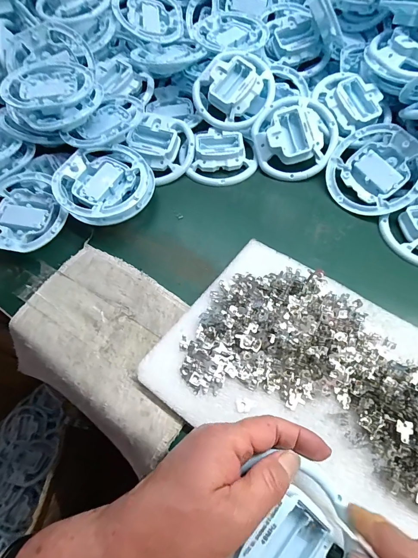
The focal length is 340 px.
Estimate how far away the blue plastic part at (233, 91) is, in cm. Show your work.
Edges: (192, 90), (275, 90)
Real size ≈ 10.8 cm
Apparent size = 275 − 192 = 83 px
Distance from the camera = focal length × real size ÷ apparent size = 340 × 10.8 ÷ 83 = 44.2 cm
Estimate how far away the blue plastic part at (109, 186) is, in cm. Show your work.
Edges: (50, 185), (155, 185)
Real size ≈ 11.9 cm
Apparent size = 155 − 50 = 105 px
Distance from the camera = focal length × real size ÷ apparent size = 340 × 11.9 ÷ 105 = 38.5 cm
